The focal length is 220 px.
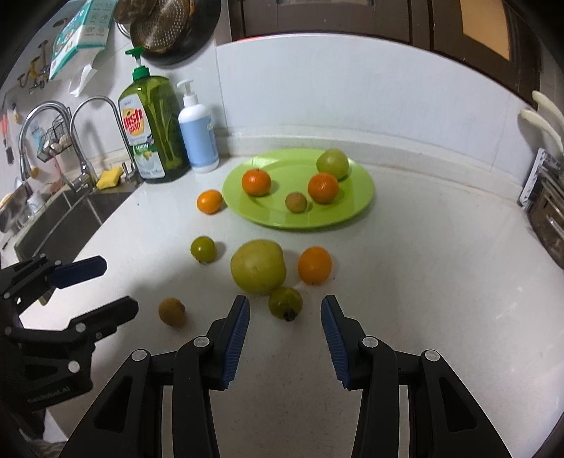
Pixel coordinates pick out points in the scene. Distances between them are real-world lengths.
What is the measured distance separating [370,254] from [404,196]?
148 millimetres

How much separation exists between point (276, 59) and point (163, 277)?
1.265ft

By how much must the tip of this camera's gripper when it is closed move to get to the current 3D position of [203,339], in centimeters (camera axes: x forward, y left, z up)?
(-5.1, 3.4, -0.3)

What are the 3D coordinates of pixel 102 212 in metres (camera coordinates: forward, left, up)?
(0.506, 0.577, 0.095)

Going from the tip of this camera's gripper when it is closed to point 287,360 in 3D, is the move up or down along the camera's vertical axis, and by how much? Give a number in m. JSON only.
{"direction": "down", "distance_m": 0.058}

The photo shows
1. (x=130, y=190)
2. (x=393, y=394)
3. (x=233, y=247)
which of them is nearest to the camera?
(x=393, y=394)

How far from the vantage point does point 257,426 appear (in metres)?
0.117

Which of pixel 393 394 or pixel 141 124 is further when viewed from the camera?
pixel 141 124

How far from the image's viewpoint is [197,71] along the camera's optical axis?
1.012ft

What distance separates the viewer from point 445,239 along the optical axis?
0.234 metres

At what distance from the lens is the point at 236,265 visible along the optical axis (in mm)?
179

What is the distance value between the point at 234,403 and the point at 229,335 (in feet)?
0.320

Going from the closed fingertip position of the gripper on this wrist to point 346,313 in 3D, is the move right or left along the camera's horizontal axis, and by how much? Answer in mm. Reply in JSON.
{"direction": "right", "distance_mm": 54}

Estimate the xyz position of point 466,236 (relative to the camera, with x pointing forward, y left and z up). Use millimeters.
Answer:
(233, -261, 8)

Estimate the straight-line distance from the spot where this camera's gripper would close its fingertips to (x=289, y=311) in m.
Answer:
0.038

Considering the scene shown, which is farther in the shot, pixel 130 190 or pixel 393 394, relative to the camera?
pixel 130 190

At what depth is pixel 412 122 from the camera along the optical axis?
304 mm

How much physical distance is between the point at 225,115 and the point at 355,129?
0.851 ft

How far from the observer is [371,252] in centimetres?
22.8

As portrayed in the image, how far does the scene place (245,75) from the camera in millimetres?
311

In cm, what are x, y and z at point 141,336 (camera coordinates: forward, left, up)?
(16.7, 14.2, -9.3)

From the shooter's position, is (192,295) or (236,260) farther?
(192,295)

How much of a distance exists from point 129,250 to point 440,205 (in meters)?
0.477

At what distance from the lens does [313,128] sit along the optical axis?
14.53 inches

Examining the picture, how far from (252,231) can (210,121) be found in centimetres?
23.7

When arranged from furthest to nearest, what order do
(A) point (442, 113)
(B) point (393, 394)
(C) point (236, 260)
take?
1. (A) point (442, 113)
2. (C) point (236, 260)
3. (B) point (393, 394)

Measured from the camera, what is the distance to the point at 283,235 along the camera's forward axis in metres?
0.253
